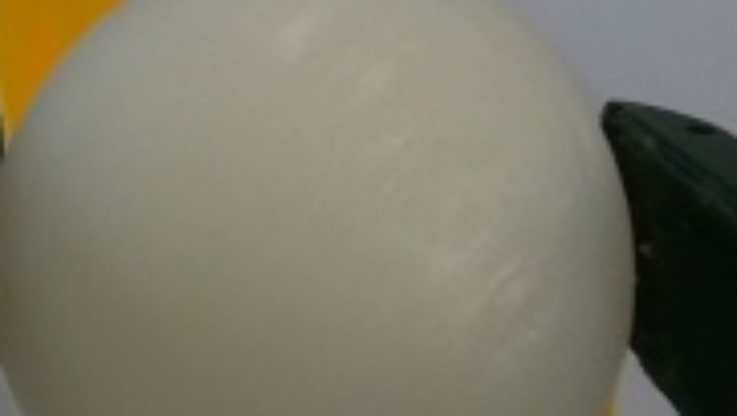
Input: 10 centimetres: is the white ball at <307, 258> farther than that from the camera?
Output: nope
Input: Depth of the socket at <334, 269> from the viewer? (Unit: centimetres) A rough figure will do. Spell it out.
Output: not found
